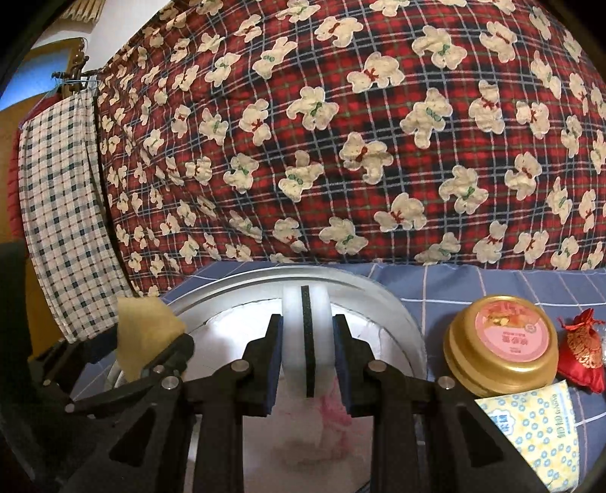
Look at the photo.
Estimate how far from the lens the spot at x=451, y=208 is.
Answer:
0.277 metres
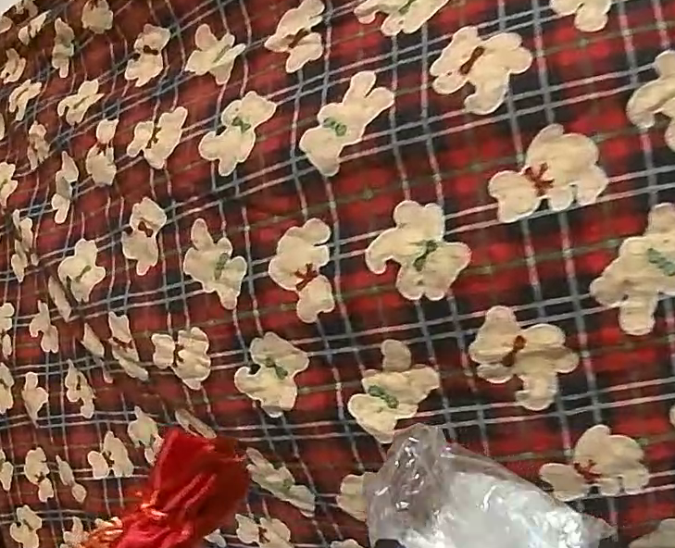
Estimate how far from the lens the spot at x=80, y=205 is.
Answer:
0.606 metres
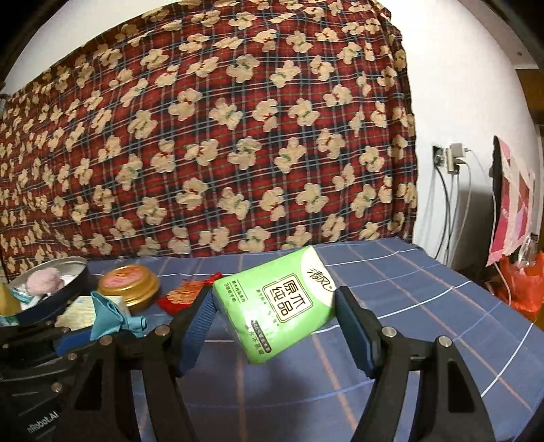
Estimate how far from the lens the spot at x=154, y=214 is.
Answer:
0.435 metres
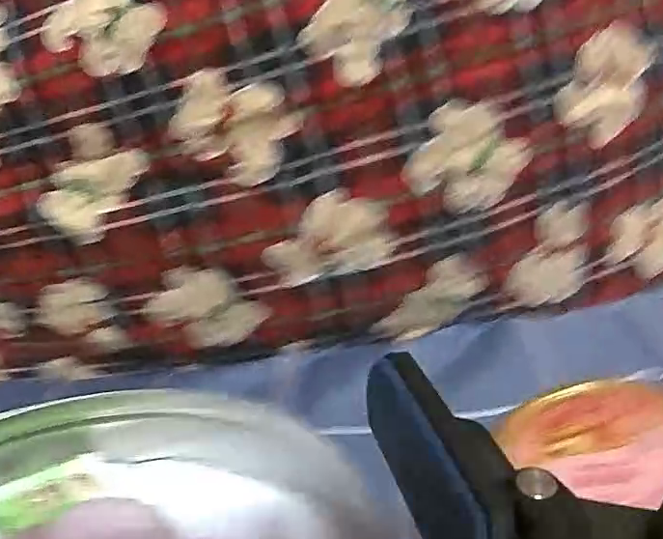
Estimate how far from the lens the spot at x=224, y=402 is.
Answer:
0.281 metres
